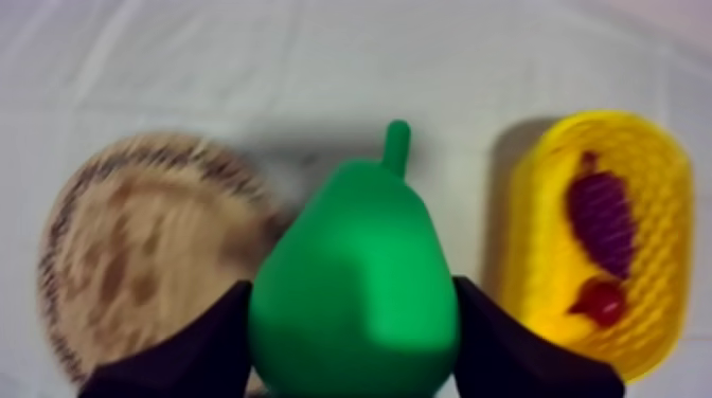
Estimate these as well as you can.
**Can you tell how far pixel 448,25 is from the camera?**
38.3 cm

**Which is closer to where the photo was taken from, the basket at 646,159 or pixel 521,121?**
the basket at 646,159

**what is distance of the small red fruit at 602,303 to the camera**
34.1 cm

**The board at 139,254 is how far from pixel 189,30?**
22.9 cm

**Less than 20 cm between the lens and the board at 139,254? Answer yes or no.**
no

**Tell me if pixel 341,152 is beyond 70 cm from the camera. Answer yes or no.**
no

